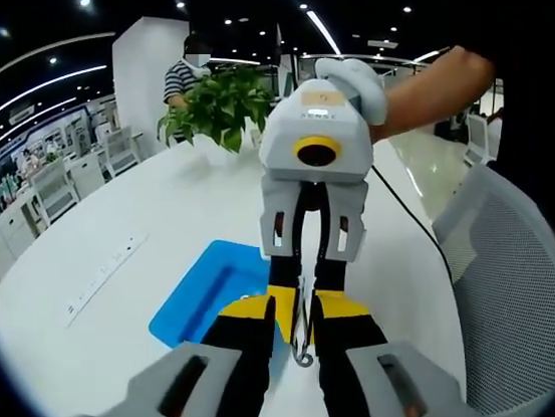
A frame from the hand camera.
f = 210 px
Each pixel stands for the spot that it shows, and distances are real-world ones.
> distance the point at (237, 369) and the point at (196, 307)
23.7 cm
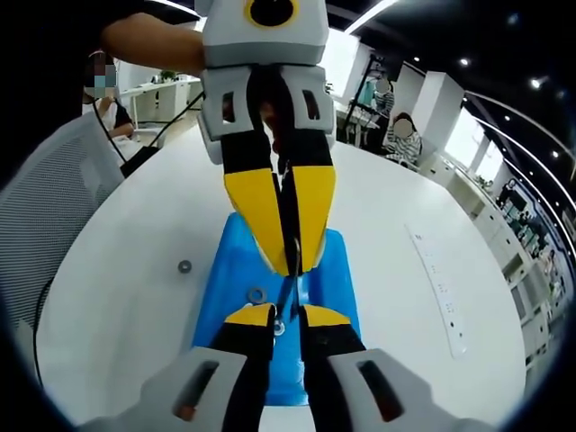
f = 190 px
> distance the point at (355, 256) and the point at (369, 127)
214.1 cm
